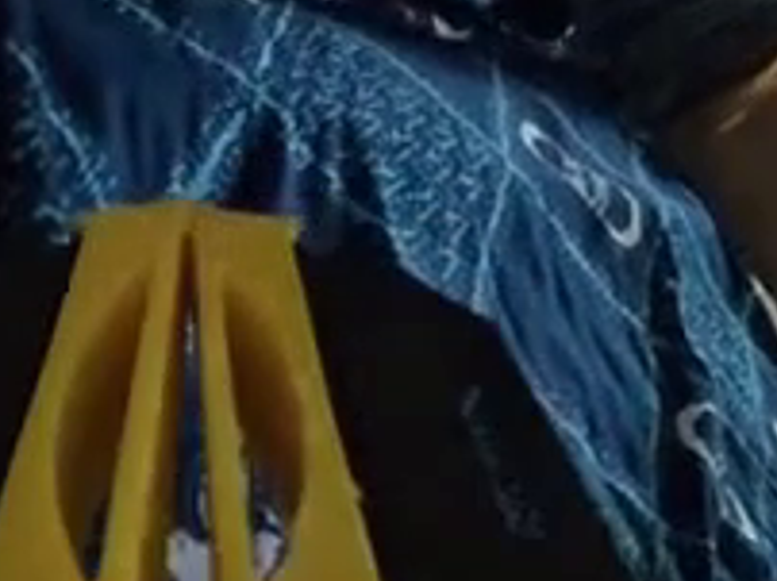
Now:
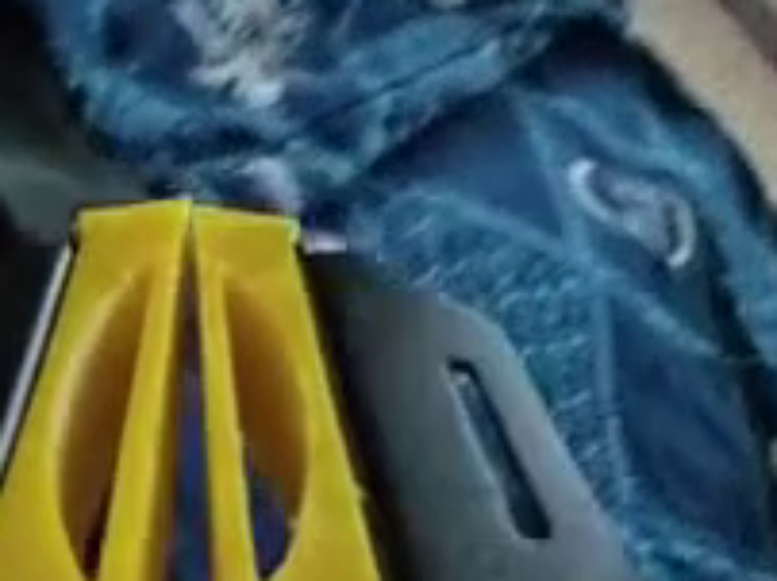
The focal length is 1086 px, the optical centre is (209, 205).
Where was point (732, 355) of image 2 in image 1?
[661, 342]
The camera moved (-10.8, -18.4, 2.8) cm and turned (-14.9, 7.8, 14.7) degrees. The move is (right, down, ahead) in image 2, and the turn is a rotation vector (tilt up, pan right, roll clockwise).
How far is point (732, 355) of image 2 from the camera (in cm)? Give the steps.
Same point in image 1: (661, 342)
Lens distortion: too large to triangulate
Depth by eye ≈ 47.9 cm
